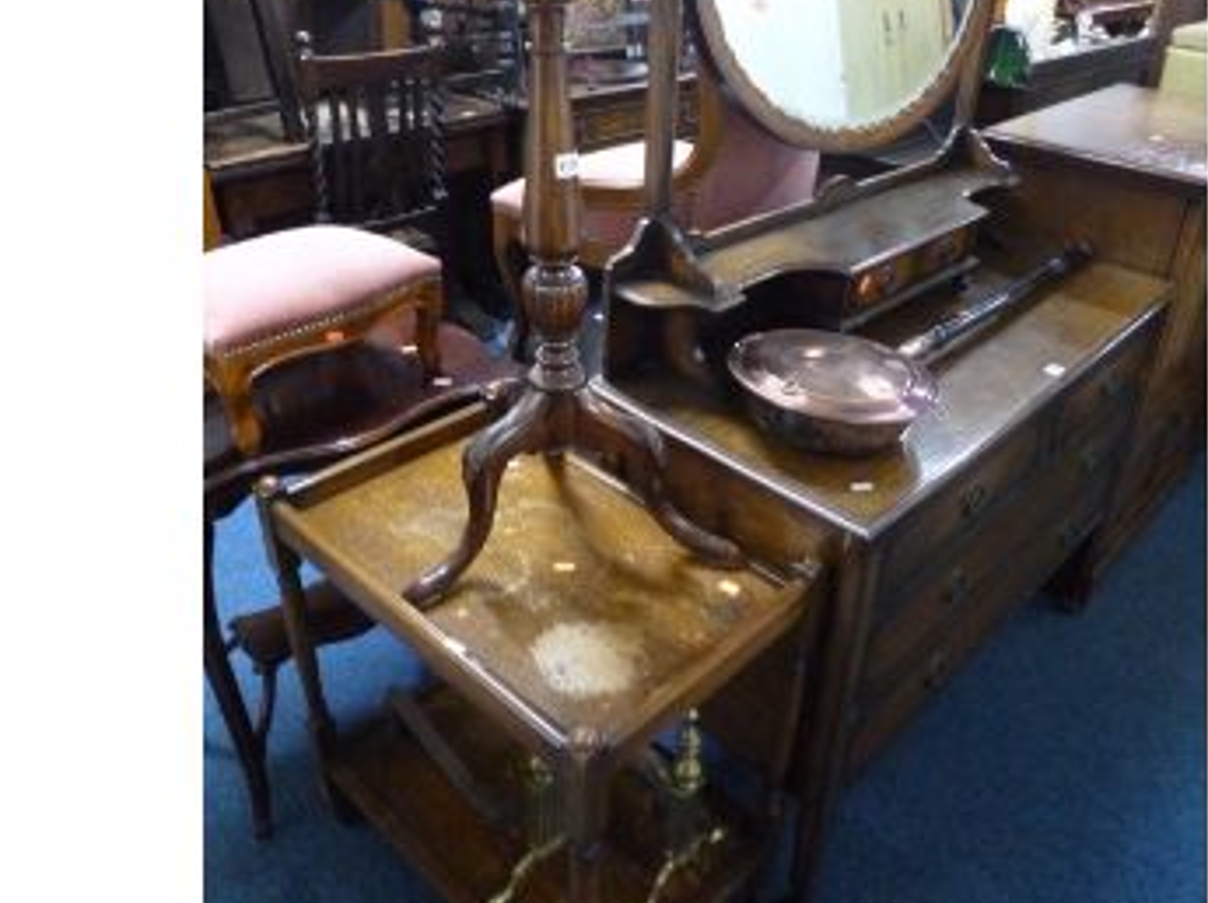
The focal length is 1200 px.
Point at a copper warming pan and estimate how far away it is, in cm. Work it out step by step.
Pixel: (863, 372)
Edge pixels: (751, 414), (1087, 257)
Apparent span = sqrt((1087 - 751)**2 + (414 - 257)**2) = 371 px
Actual span ~ 56.5 cm
Depth = focal length * actual span / apparent span = 1200 * 56.5 / 371 = 182.7 cm
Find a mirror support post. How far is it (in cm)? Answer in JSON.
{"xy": [663, 22], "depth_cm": 169.5}
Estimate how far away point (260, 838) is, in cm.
215.8
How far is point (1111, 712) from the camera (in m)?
2.598
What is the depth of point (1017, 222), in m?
2.616
